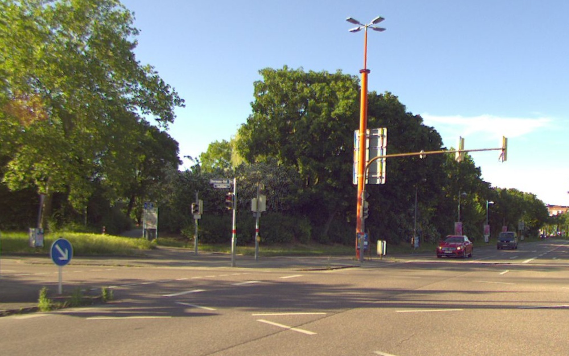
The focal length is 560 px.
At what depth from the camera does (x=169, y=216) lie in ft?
135

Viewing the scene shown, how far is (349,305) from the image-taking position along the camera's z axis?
11191 millimetres

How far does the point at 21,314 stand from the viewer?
9.79 meters

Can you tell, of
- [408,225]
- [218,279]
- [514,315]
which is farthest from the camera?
[408,225]

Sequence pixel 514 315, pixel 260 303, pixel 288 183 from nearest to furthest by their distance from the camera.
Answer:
pixel 514 315 → pixel 260 303 → pixel 288 183

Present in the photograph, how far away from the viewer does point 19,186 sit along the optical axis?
40686 mm

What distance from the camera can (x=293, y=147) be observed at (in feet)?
134

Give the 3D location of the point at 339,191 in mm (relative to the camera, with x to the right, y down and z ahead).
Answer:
(4028, 924, 40533)

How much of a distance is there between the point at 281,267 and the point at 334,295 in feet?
30.4

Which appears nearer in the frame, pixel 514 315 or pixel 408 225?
pixel 514 315

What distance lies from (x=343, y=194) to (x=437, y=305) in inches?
1163

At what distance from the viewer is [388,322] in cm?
915

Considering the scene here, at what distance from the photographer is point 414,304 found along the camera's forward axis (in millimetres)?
11432

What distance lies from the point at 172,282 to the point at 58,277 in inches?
136

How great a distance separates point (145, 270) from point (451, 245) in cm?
2285

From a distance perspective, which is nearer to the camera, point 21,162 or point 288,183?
point 21,162

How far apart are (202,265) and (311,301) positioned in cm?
1104

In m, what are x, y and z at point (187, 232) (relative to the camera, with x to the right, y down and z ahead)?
(-6.76, 3.73, 39.80)

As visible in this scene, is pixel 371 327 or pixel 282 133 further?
pixel 282 133

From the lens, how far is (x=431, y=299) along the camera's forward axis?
12330 millimetres

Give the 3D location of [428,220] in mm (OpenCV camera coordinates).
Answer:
(16546, 4600, 63764)

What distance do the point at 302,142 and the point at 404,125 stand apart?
33.9 ft

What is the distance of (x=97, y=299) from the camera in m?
12.0
